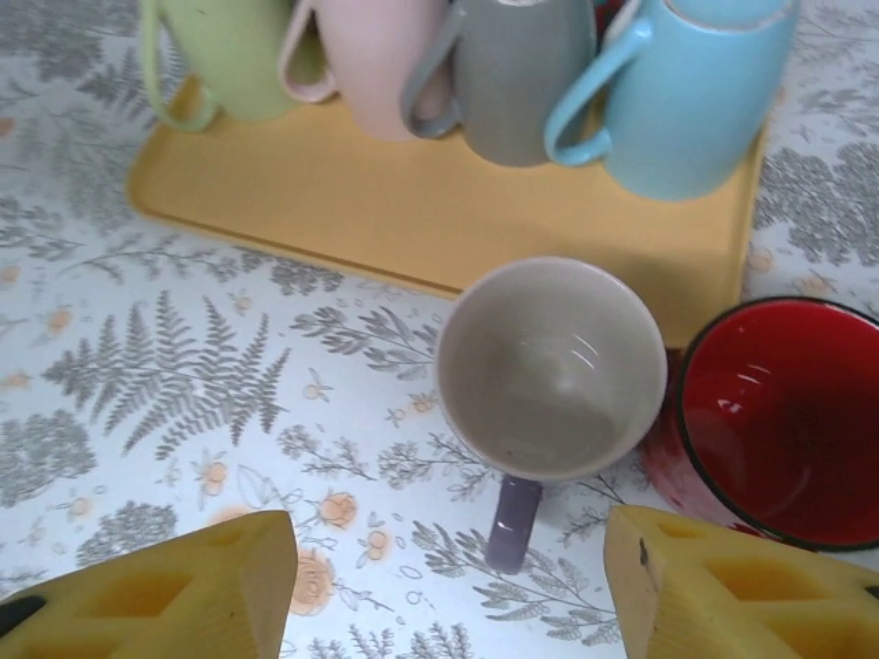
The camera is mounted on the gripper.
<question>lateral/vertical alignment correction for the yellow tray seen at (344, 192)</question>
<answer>Left 2.4 inches, up 0.2 inches</answer>
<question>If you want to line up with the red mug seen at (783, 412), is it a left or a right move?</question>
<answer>Right</answer>
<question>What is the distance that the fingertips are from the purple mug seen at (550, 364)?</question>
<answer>7.4 inches</answer>
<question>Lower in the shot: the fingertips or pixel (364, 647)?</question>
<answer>Pixel (364, 647)</answer>
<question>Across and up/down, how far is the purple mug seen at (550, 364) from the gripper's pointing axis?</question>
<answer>Right 2.1 inches, down 2.3 inches</answer>
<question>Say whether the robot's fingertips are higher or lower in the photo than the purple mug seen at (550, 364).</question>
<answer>Lower</answer>
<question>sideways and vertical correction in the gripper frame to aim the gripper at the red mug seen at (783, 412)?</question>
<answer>Right 6.3 inches, down 2.7 inches</answer>
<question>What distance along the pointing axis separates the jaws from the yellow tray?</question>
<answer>10.9 inches</answer>
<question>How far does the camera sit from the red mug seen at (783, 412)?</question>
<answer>9.8 inches</answer>
